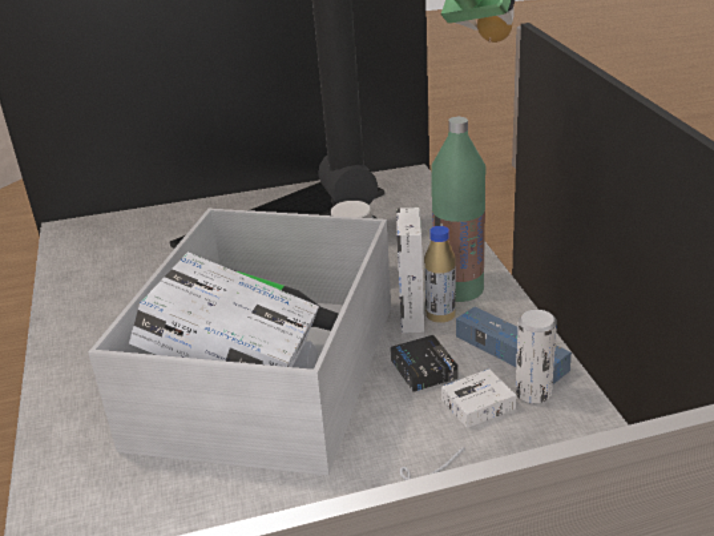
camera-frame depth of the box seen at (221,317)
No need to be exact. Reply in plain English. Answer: It's about 4 ft away.
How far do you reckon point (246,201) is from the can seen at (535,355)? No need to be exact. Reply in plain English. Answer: It's about 3 ft.
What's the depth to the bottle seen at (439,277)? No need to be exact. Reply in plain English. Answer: 5 ft, roughly.
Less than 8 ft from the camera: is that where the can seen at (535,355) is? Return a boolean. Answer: true
